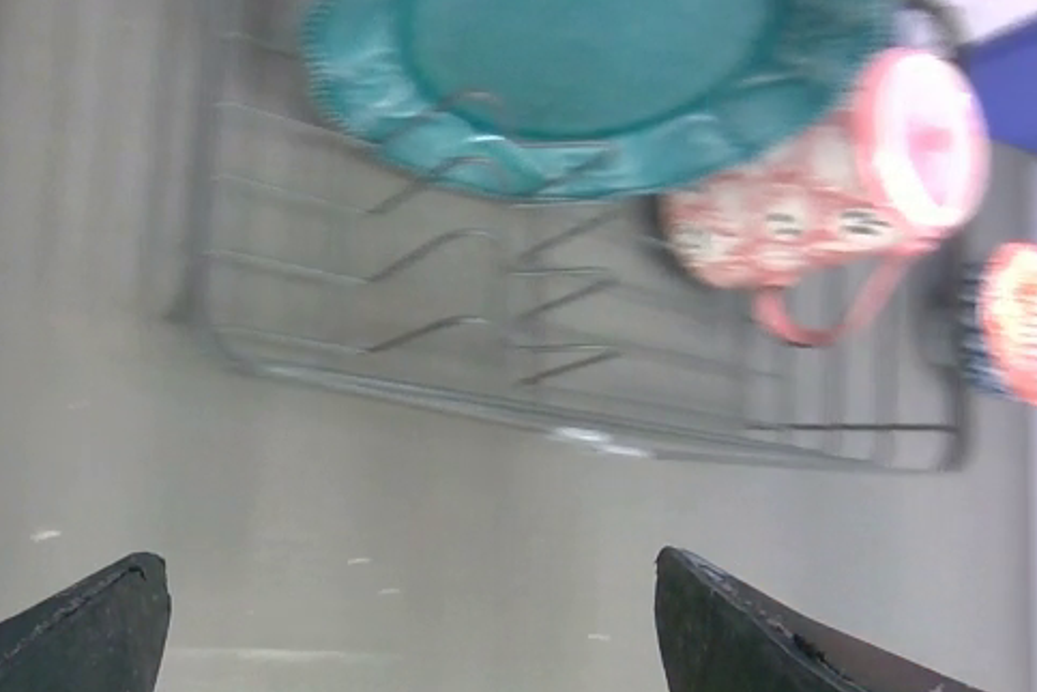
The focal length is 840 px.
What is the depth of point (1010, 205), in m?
0.711
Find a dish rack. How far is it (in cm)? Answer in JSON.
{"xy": [340, 274], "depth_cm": 37.4}
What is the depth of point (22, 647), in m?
0.099
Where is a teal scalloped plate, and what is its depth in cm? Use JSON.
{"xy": [574, 74], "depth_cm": 33.0}
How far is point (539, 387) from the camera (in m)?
0.429
